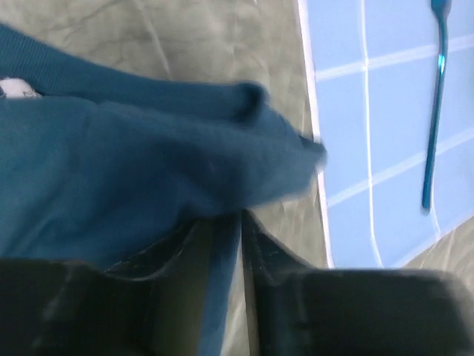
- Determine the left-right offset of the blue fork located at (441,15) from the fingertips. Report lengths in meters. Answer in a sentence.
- Centering the tool tip on the blue fork located at (441,15) calls for a sideways translation of 0.157 m right.
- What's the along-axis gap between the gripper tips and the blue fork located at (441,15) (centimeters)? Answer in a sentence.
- In the gripper's forward direction, the gap from the tips to the blue fork located at (441,15) measures 15.1 cm.
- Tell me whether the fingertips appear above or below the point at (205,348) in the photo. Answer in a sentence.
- In the photo, the fingertips are above the point at (205,348).
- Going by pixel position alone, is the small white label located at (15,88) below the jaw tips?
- No.
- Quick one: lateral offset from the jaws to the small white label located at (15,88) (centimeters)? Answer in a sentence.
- The arm's lateral step to align the jaws with the small white label located at (15,88) is 7.1 cm left.
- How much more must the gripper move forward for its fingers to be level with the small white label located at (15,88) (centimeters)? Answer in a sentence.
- The small white label located at (15,88) lies ahead of the gripper tips, along the gripper axis, by 0.6 cm.
